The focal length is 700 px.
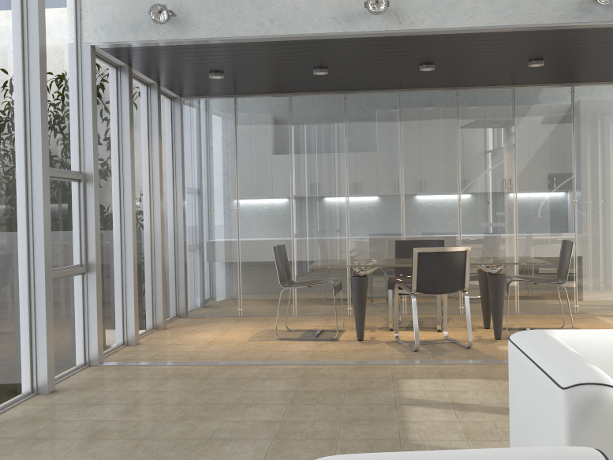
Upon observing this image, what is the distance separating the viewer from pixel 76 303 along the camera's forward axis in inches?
227

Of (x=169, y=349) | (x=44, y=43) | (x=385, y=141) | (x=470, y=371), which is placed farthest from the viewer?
(x=385, y=141)

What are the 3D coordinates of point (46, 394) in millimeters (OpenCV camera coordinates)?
(-1837, 1161, 4992)

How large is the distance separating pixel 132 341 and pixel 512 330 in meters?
3.79

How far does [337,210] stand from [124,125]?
2800 millimetres

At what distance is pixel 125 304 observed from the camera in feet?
22.3

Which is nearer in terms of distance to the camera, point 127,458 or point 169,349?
point 127,458

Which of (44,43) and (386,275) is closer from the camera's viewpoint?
(44,43)

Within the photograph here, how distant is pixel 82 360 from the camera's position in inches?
231

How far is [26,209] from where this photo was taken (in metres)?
4.95

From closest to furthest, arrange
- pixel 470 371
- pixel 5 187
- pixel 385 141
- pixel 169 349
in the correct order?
pixel 5 187 → pixel 470 371 → pixel 169 349 → pixel 385 141

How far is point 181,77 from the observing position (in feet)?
24.1

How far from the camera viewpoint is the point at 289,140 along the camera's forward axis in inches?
335

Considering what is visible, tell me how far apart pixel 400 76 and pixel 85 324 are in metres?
4.10

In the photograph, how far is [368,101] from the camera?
8373 millimetres

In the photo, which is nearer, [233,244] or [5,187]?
[5,187]

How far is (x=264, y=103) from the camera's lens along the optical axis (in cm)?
850

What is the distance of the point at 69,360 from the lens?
5604 mm

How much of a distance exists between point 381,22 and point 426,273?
2.18 metres

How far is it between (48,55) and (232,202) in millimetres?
3509

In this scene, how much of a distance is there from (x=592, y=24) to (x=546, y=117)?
9.14 feet

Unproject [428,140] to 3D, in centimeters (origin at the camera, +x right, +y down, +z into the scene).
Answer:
(146, -106, 832)

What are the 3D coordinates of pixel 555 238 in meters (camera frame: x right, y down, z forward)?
(2.93, 0.10, 8.20)
